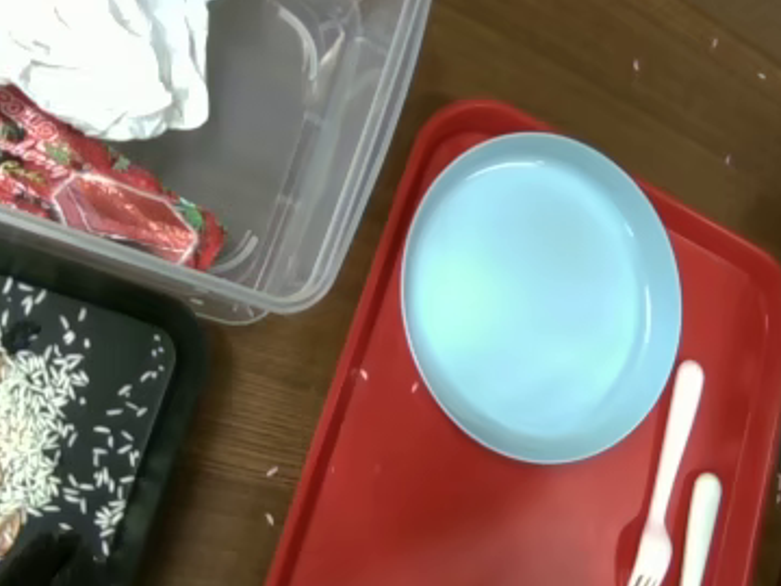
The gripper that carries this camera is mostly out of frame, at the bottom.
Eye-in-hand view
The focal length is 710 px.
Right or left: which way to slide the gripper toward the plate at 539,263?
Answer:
right
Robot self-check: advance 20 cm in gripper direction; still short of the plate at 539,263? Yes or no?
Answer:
yes
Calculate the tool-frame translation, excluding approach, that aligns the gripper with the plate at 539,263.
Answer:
5.6 cm right and 7.9 cm down
